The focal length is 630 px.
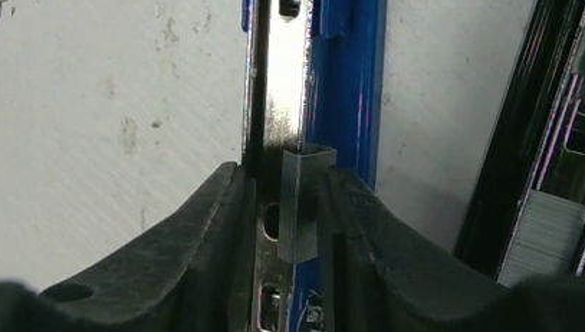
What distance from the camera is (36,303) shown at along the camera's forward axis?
0.037 meters

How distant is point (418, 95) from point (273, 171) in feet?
0.147

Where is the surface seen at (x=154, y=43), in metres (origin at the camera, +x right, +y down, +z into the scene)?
(-0.042, -0.037, 0.186)

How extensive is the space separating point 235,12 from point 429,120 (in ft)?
0.203

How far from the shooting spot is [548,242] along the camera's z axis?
0.435ft

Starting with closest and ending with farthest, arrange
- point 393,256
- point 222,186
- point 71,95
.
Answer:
point 393,256
point 222,186
point 71,95

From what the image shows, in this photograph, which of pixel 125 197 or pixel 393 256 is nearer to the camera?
pixel 393 256

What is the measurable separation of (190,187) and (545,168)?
10.8 cm

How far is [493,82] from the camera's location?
15.4cm

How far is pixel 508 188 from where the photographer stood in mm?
140

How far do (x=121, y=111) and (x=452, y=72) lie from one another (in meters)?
0.104

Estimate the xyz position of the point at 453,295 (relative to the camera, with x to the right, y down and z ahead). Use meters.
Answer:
(0.019, 0.015, 0.075)

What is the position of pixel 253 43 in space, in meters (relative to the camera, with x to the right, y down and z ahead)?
(-0.009, -0.028, 0.141)

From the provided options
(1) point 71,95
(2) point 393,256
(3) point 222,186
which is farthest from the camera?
(1) point 71,95

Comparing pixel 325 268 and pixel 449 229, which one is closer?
pixel 325 268

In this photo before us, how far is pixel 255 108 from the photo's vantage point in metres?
0.143

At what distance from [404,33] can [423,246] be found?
0.079 meters

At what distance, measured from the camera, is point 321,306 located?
15.4 centimetres

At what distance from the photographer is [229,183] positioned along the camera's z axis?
0.421 ft

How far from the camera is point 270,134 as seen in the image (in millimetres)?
144

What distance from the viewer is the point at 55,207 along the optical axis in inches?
8.66

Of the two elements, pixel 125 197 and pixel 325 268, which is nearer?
pixel 325 268

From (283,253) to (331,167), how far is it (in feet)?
0.077
